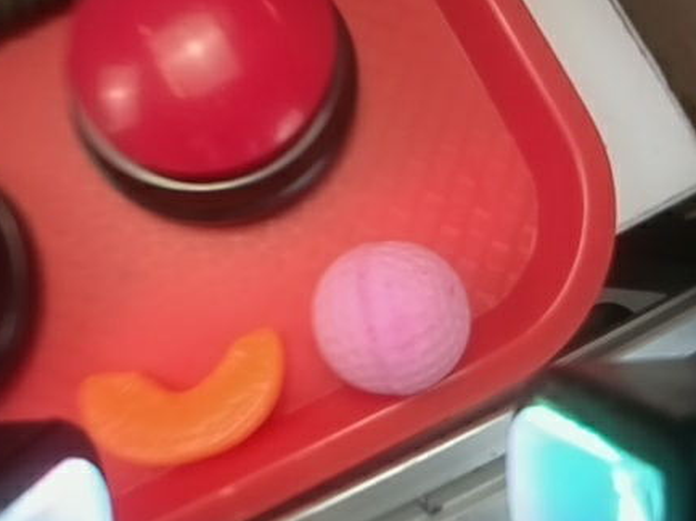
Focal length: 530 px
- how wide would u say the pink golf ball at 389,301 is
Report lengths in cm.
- Approx. 3.9 centimeters.
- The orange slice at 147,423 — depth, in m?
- Approx. 0.146 meters.
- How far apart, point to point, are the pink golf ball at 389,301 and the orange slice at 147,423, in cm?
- Approx. 7.6 centimeters.
